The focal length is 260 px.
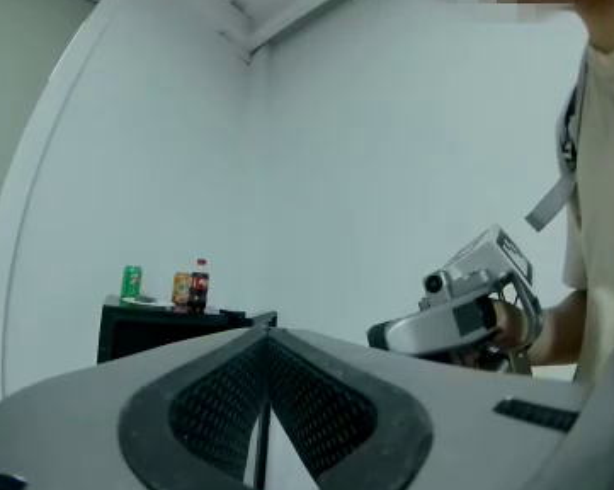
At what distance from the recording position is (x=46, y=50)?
597 millimetres

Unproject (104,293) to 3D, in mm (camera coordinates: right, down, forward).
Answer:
(-734, 206, 776)

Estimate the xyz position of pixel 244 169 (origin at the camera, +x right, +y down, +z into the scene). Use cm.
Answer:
(-34.4, -42.0, 135.3)

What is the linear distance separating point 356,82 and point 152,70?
100.7cm

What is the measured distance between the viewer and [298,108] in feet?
4.086

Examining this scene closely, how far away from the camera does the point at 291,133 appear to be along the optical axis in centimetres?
123.8

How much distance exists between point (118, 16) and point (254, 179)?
1.124 m

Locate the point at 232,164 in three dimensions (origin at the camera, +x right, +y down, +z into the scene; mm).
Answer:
(-407, -445, 1325)

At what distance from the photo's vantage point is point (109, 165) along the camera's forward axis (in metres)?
0.791

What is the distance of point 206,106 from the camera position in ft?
3.896

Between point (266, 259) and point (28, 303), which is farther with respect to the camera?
point (266, 259)

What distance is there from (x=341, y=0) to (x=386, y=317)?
1.813 meters

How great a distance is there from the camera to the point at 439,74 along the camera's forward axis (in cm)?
88.8

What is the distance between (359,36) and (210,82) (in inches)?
34.62

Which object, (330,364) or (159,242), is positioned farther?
(159,242)

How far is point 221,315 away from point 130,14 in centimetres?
149.6

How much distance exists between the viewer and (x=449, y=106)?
0.858 m

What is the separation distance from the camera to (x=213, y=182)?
1214 mm

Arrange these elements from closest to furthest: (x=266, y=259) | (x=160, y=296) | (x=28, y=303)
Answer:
(x=28, y=303), (x=160, y=296), (x=266, y=259)

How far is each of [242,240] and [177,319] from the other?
28.30 inches

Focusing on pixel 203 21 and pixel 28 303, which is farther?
pixel 203 21

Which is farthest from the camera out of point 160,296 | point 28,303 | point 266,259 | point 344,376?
point 266,259

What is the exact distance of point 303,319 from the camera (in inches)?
40.73
